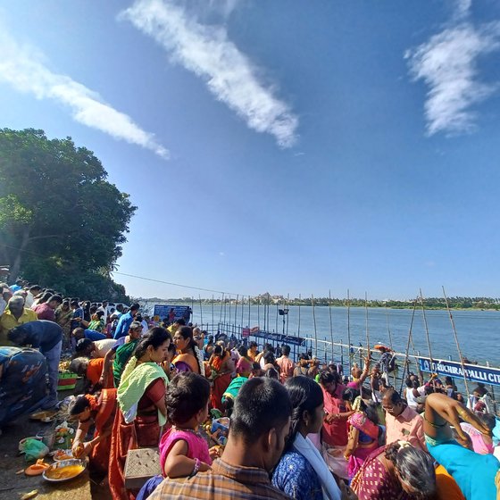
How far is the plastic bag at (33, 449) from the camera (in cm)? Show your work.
Edges: (18, 449), (49, 449)
Physical span ~ 35.5 cm
Span in pixels = 49 - 18 = 31 px
Focal length ~ 290 px
Depth = focal length * physical span / span in pixels = 290 * 35.5 / 31 = 332.1 cm
